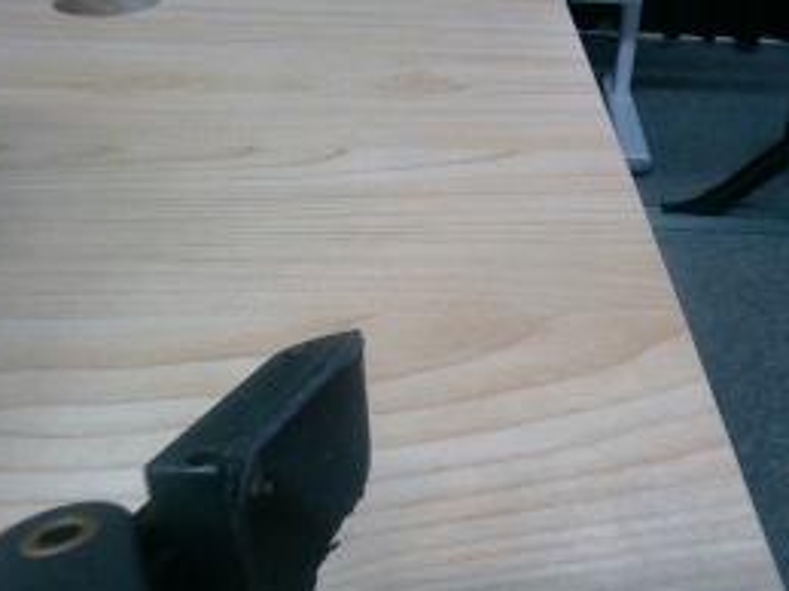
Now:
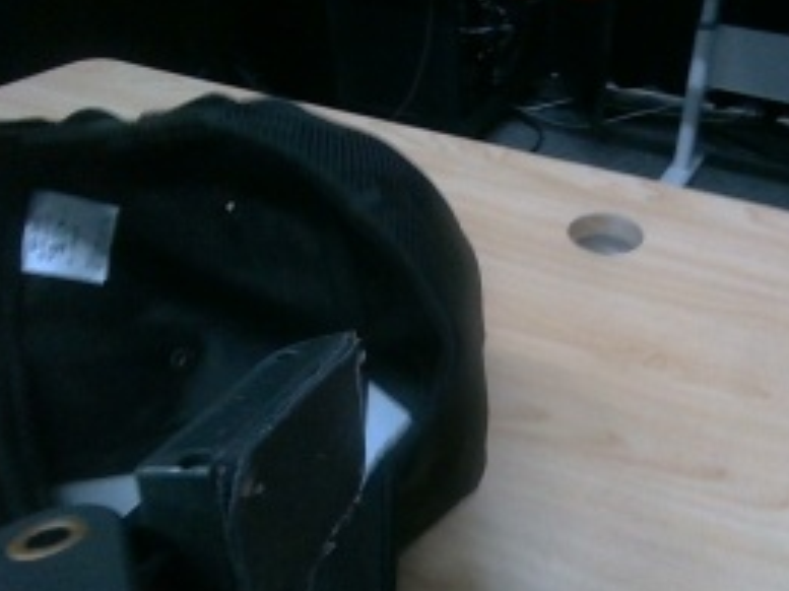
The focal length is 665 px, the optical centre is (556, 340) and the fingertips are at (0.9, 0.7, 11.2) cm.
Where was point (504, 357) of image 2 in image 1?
out of view
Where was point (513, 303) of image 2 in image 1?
out of view
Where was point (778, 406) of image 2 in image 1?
[322, 93]
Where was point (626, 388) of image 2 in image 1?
[126, 109]
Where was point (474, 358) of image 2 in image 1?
out of view
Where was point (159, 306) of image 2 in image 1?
out of view
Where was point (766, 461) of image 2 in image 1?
[304, 132]
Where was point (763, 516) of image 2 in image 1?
[301, 171]
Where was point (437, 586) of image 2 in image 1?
out of view
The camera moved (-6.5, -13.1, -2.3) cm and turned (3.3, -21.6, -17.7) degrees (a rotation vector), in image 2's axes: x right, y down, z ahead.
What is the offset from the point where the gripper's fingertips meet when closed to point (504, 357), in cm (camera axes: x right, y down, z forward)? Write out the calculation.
Same point in image 1: out of view, so can't triangulate
Depth by eye: about 34.3 cm
Right of the camera = (x - centre x) * depth / focal length = (504 - 556) * 34.3 / 665 = -2.7 cm
Down from the camera = (y - centre y) * depth / focal length = (357 - 340) * 34.3 / 665 = 0.9 cm
Offset = (right, down, depth) - fingertips = (-2.7, 0.9, 34.3) - (0.9, 0.7, 11.2) = (-3.6, 0.2, 23.1) cm
Is that point where the fingertips would close? no
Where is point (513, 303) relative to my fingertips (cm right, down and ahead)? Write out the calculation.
Same point in image 1: out of view, so can't triangulate
Depth by eye: about 37.8 cm
Right of the camera = (x - centre x) * depth / focal length = (513 - 556) * 37.8 / 665 = -2.4 cm
Down from the camera = (y - centre y) * depth / focal length = (303 - 340) * 37.8 / 665 = -2.1 cm
Offset = (right, down, depth) - fingertips = (-2.4, -2.1, 37.8) - (0.9, 0.7, 11.2) = (-3.3, -2.8, 26.6) cm
Is that point where the fingertips would close? no
